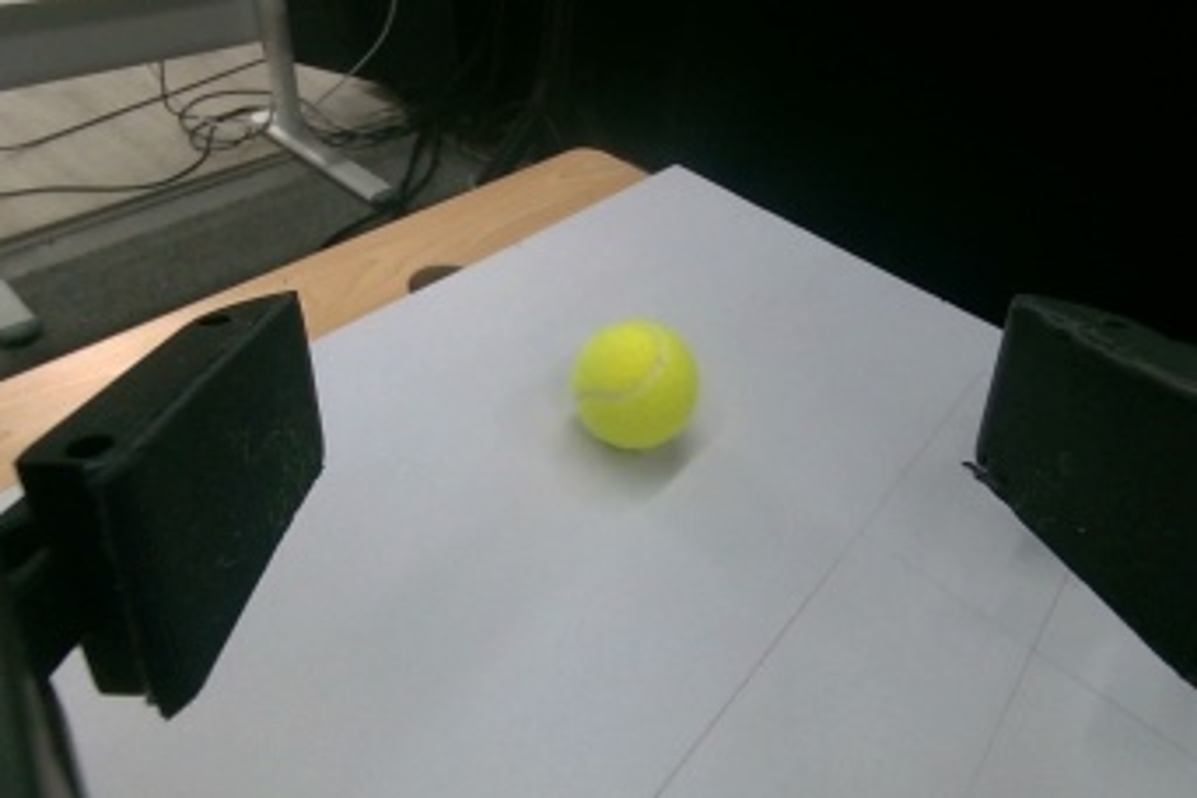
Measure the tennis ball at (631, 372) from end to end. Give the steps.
True size ≈ 6.3 cm
Edges: (616, 327), (656, 447)
Size in pixels = sqrt((656 - 616)^2 + (447 - 327)^2) = 126 px
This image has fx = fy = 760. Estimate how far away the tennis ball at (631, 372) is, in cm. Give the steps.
Depth = focal length * true size / size in pixels = 760 * 6.3 / 126 = 38.0 cm
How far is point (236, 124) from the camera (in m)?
1.97
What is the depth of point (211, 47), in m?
1.69
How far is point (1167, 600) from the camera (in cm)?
7.1
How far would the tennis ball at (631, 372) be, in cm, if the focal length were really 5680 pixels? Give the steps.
Depth = focal length * true size / size in pixels = 5680 * 6.3 / 126 = 284.0 cm
